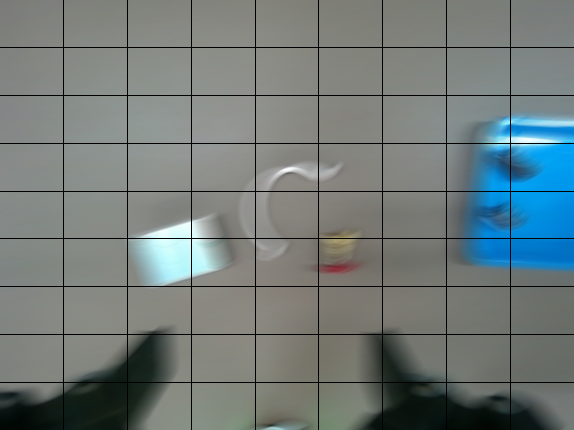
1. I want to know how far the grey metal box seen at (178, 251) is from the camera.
0.620 metres
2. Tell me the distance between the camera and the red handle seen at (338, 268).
0.629 metres
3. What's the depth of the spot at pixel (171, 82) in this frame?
0.610 metres
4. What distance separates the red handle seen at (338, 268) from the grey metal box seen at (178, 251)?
0.288 metres
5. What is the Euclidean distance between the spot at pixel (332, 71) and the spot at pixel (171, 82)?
0.285 metres
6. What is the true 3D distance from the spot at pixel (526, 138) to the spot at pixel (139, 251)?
0.743 metres
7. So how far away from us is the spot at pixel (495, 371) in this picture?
0.696 metres
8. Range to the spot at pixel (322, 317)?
0.679 metres
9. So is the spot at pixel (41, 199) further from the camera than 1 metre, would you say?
no
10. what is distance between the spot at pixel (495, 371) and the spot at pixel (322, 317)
0.372 metres
